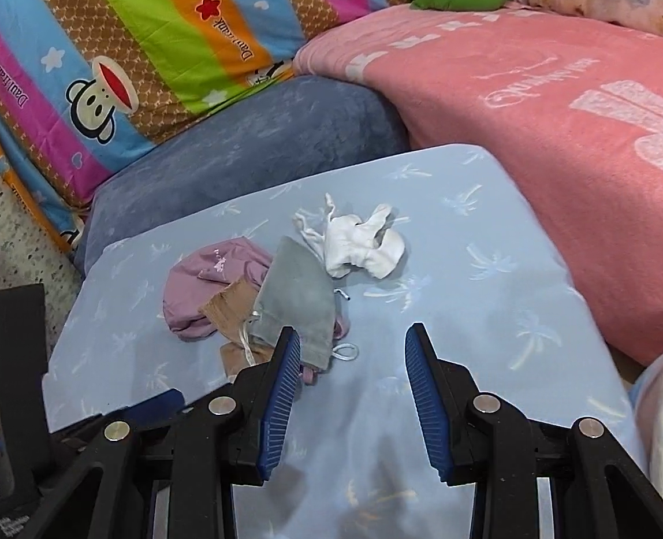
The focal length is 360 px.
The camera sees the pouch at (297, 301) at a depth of 0.280 m.
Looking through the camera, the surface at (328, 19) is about 0.851 m away.
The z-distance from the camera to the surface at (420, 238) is 0.339 m.
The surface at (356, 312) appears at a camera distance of 0.306 m.
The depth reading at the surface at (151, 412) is 0.206 m.
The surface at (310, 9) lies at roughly 0.807 m from the camera.
